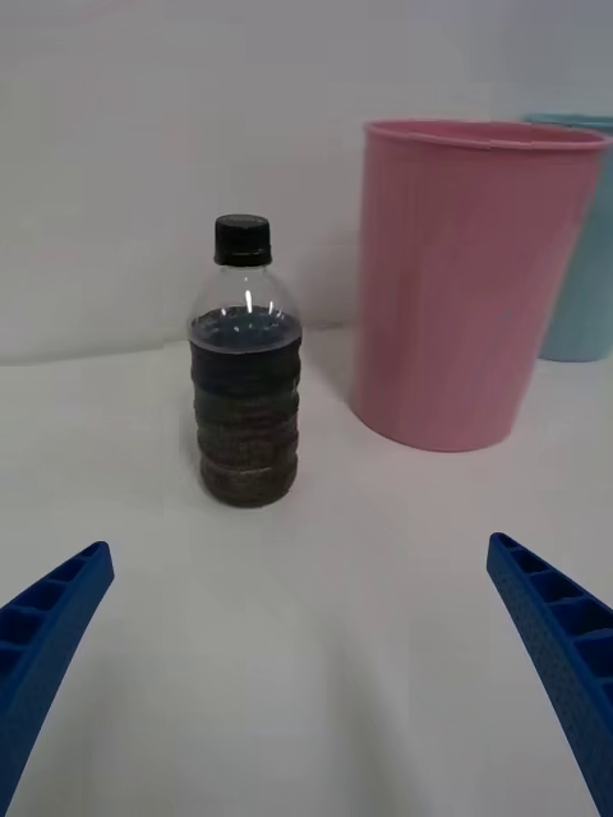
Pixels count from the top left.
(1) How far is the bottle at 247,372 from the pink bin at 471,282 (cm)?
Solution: 16.1cm
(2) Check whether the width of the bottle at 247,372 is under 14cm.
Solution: yep
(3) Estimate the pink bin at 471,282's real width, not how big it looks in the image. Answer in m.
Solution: 0.141m
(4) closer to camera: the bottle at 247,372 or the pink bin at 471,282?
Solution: the bottle
